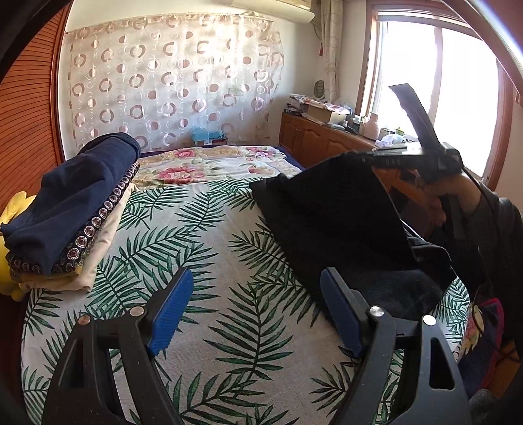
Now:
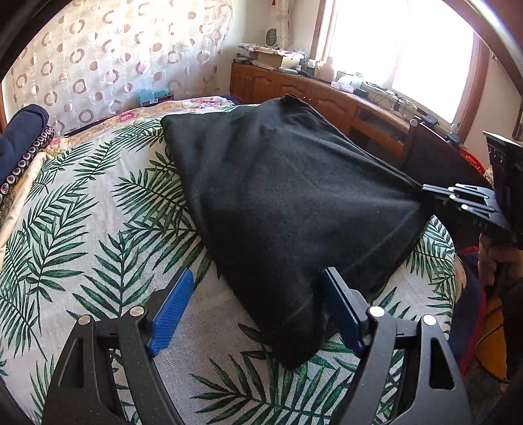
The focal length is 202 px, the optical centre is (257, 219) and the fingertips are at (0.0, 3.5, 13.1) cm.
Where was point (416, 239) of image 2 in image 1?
[440, 296]
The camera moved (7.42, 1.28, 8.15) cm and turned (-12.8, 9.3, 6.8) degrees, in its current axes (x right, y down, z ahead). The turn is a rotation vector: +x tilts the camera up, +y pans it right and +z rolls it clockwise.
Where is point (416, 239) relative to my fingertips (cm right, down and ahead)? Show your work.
In image 1: (440, 296)
Lens distortion: too large to triangulate
Depth by eye ≈ 16.8 cm
Right of the camera ≈ 17.3 cm
Down from the camera ≈ 2.1 cm
From the fingertips = (right, down, depth) - fingertips = (17.3, 2.1, 16.8) - (0.0, 3.5, 13.1) = (17.3, -1.4, 3.7) cm
Between the fingers? no
